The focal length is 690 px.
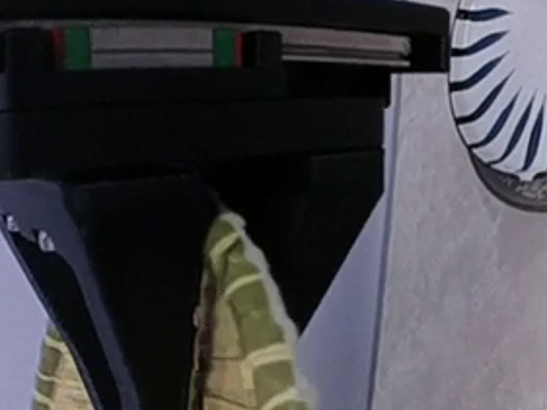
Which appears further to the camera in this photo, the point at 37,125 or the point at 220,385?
the point at 220,385

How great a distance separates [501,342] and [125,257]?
31.6 cm

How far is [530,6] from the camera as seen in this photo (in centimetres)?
38.6

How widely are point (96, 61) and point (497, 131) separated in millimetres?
332

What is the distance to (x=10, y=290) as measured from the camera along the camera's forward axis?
466 millimetres

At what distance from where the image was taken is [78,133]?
0.303 feet

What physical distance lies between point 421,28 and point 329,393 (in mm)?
438

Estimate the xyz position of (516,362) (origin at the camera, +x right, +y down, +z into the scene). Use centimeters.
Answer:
(13.3, 8.5, 35.3)

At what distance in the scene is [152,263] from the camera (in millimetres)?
106

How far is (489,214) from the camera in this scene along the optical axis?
0.42 meters

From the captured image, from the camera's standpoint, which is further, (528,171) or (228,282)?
(528,171)

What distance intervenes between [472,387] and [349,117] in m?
0.31

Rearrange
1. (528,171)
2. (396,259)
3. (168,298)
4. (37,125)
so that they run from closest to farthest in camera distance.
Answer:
(37,125)
(168,298)
(528,171)
(396,259)

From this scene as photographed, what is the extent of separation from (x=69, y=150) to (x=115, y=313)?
2.9 centimetres

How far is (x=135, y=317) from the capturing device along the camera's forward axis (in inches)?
4.29

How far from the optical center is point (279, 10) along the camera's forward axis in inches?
4.25

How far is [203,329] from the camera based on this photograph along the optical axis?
116 mm

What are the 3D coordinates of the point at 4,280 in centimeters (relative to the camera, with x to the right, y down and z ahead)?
(-19.3, 5.2, 46.7)

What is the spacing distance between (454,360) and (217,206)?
33.9cm

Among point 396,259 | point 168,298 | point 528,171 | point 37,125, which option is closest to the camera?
point 37,125

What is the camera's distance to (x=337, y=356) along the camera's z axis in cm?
53.9

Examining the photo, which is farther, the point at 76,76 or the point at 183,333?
the point at 183,333

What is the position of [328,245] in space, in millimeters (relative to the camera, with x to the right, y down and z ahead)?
(10, 8, 127)
